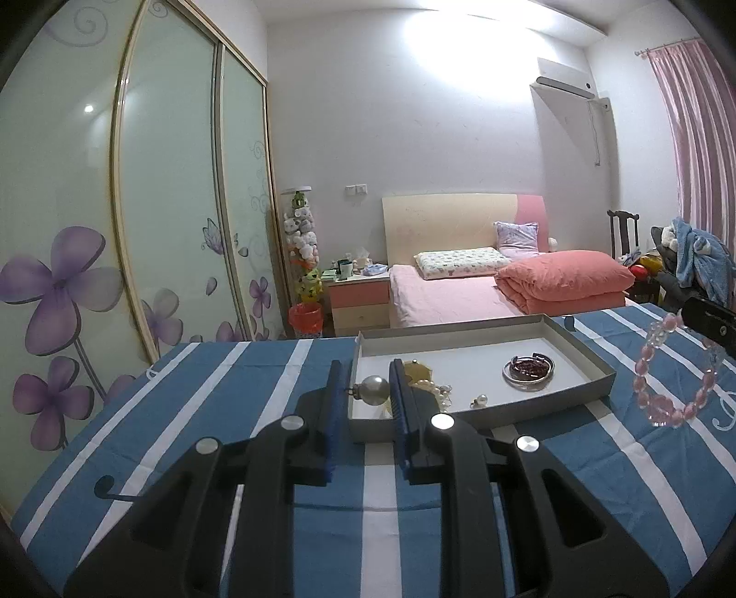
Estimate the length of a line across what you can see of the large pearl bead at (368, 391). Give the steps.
True size: about 1.3 cm
Endpoints: (364, 403), (376, 375)
Size in the image = sqrt((376 - 364)^2 + (403 - 375)^2) = 30 px
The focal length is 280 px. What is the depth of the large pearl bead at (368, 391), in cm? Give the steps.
Depth = focal length * true size / size in the image = 280 * 1.3 / 30 = 12.1 cm
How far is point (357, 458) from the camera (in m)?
0.24
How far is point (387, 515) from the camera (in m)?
0.18
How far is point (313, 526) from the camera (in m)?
0.17
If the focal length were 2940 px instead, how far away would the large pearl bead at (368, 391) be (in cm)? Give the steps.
Depth = focal length * true size / size in the image = 2940 * 1.3 / 30 = 127.4 cm
